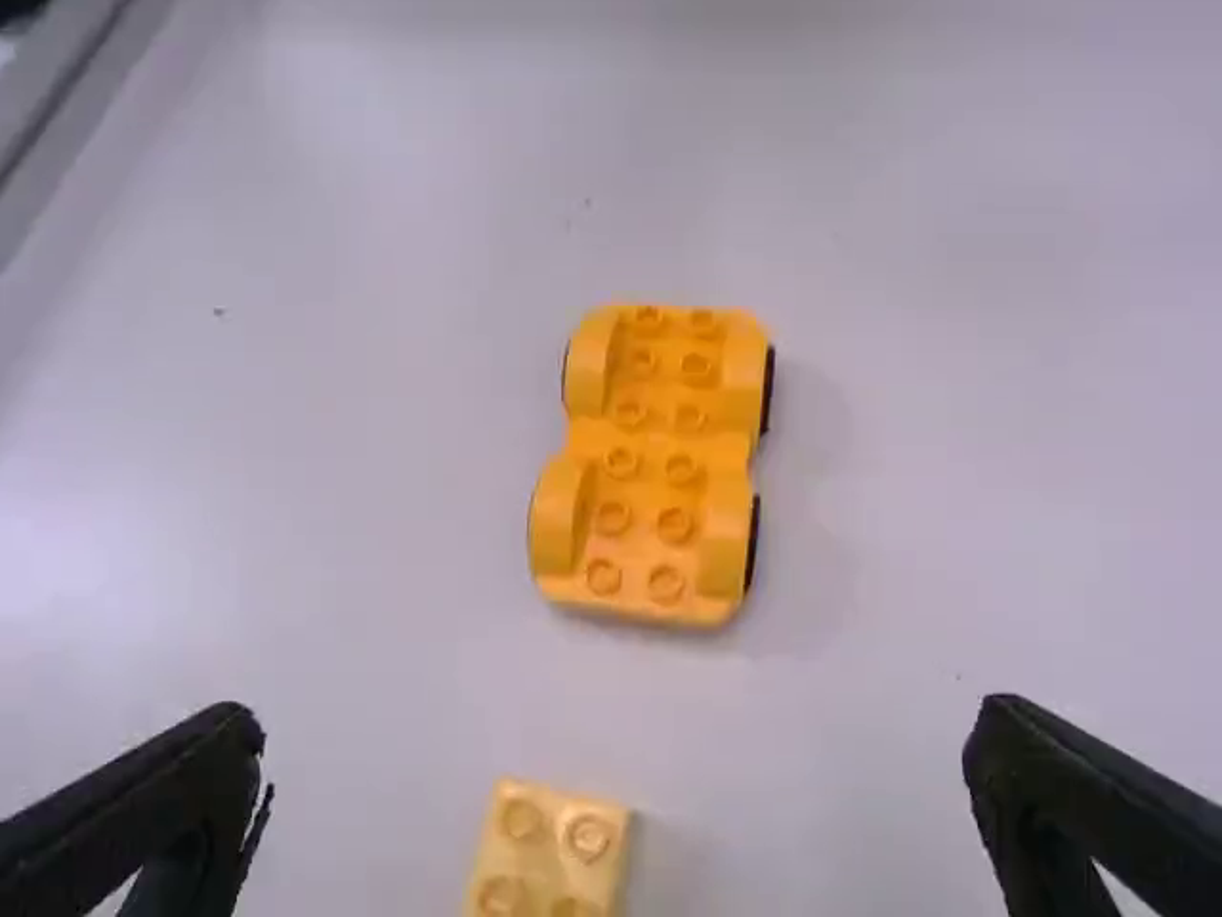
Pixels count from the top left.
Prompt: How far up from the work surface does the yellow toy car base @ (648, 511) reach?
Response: Around 3.2 cm.

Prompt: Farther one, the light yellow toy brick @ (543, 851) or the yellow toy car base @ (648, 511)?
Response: The yellow toy car base.

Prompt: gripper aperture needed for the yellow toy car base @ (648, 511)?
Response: Around 5.2 cm.

